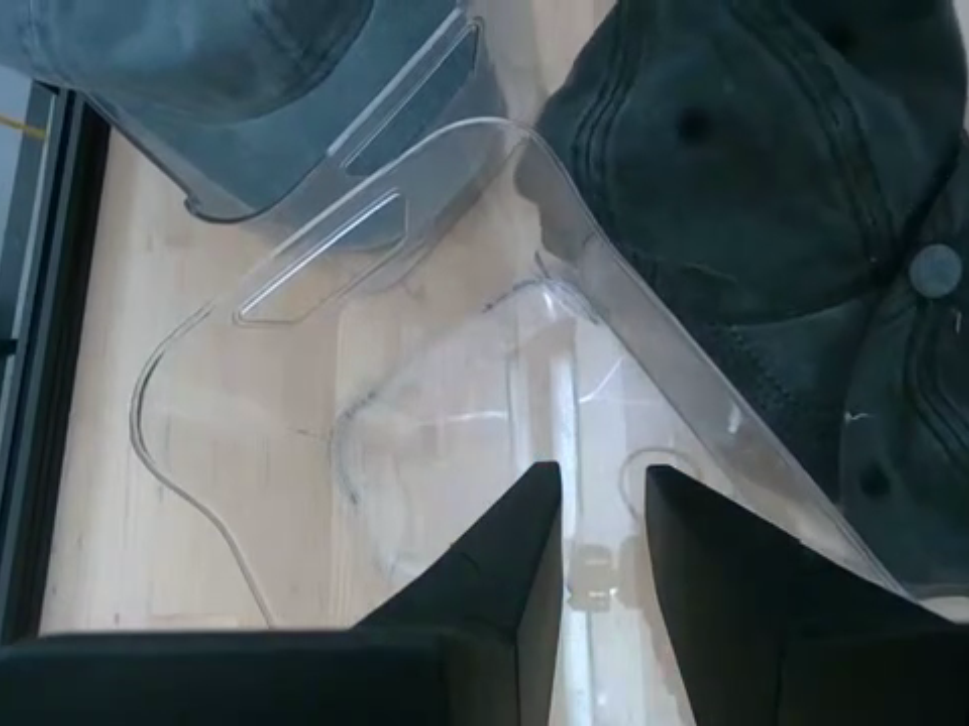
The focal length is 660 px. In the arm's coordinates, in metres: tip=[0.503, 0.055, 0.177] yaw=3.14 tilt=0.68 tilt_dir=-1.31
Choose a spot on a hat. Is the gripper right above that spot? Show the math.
Hat: pixel (235, 81)
Spot straight below the gripper: (648, 537)
Gap right in the picture ≈ -0.147 m
Gap up in the picture ≈ 0.173 m
Picture right, in the arm's axes = (cos(yaw), sin(yaw)) = (cos(3.14), sin(3.14)) = (-1.000, 0.002)
Picture up, in the arm's axes = (-sin(yaw), cos(yaw)) = (-0.002, -1.000)
Move = gap right * picture right + gap up * picture up = -0.147 * (-1.000, 0.002) + 0.173 * (-0.002, -1.000) = (0.147, -0.173) m
New position = tip + move = (0.503, 0.055) + (0.147, -0.173) = (0.650, -0.118) m
Length of the move = sqrt(0.147^2 + (-0.173)^2) = 0.227 m
Lined up (within 0.02 m)? 0.227 >= 0.02, so no
